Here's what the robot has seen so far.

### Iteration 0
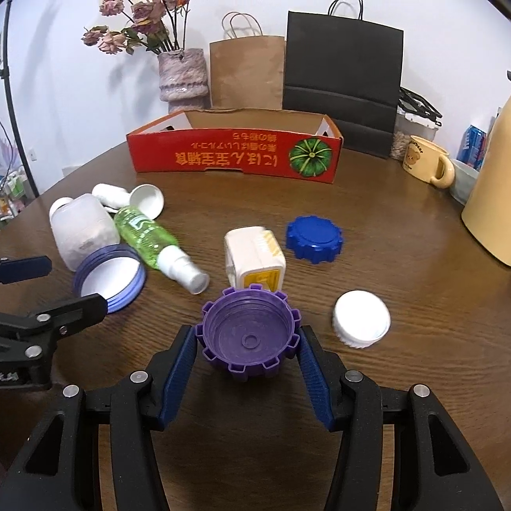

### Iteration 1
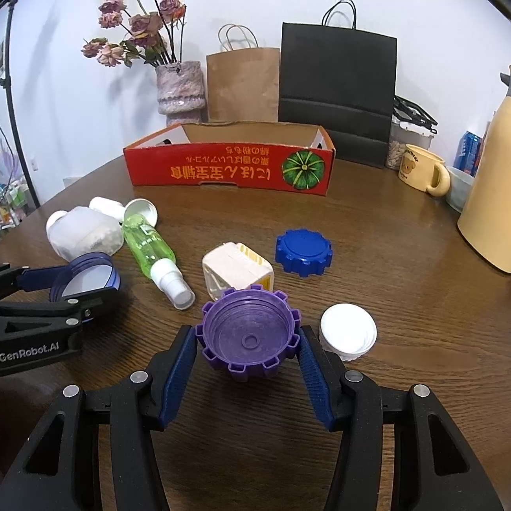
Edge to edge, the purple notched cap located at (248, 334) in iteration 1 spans 0.05 meters.
